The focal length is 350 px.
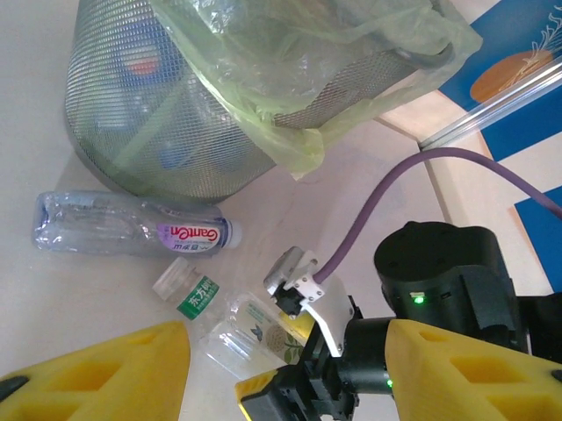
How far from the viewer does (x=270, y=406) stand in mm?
250

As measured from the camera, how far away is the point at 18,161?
0.987 ft

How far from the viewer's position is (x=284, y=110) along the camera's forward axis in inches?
7.96

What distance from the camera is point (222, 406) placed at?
0.322m

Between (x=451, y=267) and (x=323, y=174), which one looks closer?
(x=451, y=267)

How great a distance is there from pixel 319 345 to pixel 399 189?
0.539m

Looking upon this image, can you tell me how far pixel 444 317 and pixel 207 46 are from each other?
19.8 cm

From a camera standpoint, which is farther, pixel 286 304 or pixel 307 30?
pixel 286 304

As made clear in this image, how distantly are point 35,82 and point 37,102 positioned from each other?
2.3 cm

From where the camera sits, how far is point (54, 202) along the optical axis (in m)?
0.266

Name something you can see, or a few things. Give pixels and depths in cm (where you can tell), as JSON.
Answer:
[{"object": "butterfly label", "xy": [235, 331], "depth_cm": 31.4}, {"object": "purple label", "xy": [190, 237], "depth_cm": 32.2}, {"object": "mesh wastebasket", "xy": [168, 105]}]

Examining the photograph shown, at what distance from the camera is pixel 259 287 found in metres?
0.405

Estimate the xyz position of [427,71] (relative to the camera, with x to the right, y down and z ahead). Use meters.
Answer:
(0.090, -0.086, 0.212)

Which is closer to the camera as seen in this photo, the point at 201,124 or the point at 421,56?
the point at 421,56

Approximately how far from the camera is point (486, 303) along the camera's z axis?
0.191 m

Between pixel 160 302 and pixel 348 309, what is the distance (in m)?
0.177

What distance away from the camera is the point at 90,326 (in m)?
0.283

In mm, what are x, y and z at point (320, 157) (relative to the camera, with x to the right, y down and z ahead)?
(30, -39, 259)
